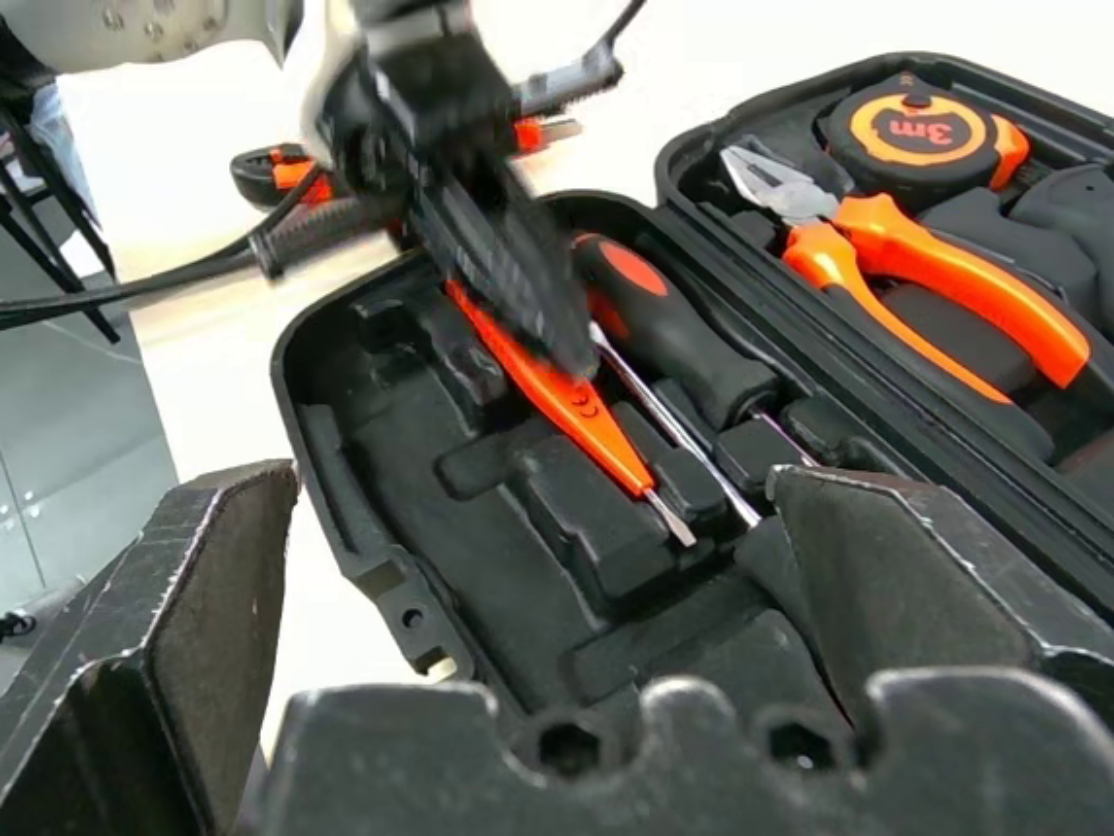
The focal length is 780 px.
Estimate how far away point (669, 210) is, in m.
0.258
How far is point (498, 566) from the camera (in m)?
0.206
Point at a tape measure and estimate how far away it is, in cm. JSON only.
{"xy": [914, 144], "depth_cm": 25.5}
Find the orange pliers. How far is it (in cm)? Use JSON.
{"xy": [846, 242], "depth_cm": 23.1}
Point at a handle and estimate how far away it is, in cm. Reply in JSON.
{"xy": [646, 315], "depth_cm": 23.1}
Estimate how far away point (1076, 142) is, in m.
0.247
